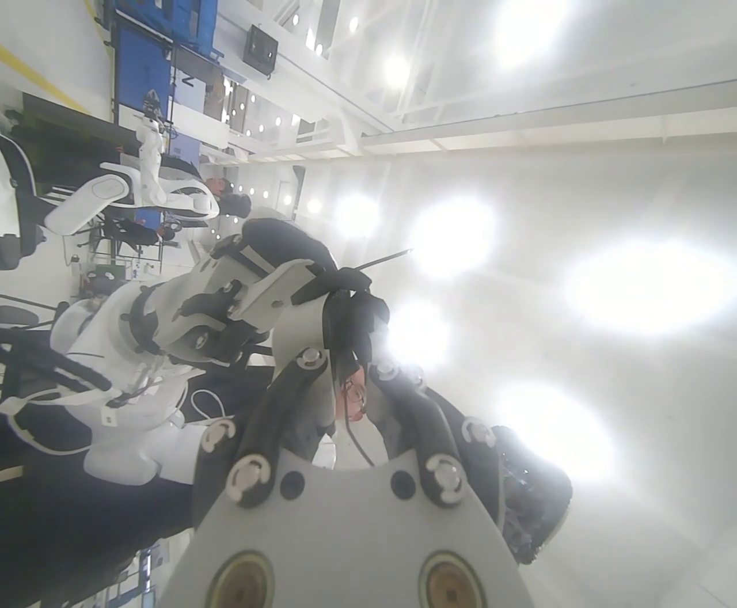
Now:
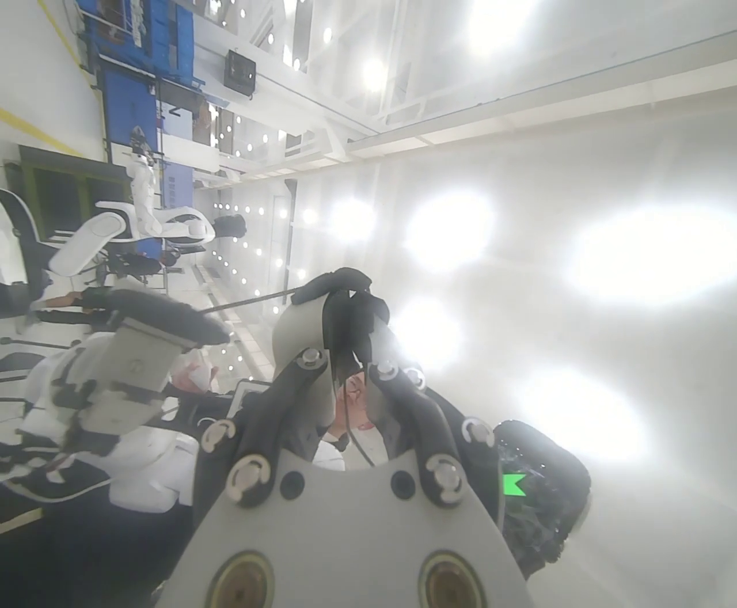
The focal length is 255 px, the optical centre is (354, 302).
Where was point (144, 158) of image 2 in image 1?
[156, 123]
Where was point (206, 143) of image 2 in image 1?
[217, 117]
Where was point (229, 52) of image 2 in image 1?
[252, 27]
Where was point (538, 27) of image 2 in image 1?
[564, 46]
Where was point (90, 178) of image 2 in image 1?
[95, 137]
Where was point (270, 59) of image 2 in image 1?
[293, 40]
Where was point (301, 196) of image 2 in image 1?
[308, 184]
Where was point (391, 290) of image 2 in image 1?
[390, 289]
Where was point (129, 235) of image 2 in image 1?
[131, 201]
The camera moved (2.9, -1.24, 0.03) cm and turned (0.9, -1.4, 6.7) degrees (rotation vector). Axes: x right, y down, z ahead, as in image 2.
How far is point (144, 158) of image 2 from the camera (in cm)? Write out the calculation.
In image 1: (156, 123)
Lens distortion: small
Without the rotation = (156, 123) rotated by (-0.9, 1.4, -6.7) degrees = (149, 155)
Disparity in x = 149 - 144 = 5 px, too small to triangulate
Depth ≈ 149.2 cm
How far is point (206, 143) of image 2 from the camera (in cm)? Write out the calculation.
In image 1: (217, 117)
Lens distortion: small
Without the rotation = (217, 117) rotated by (-0.9, 1.4, -6.7) degrees = (207, 142)
Disparity in x = 207 - 206 = 1 px, too small to triangulate
Depth ≈ 571.8 cm
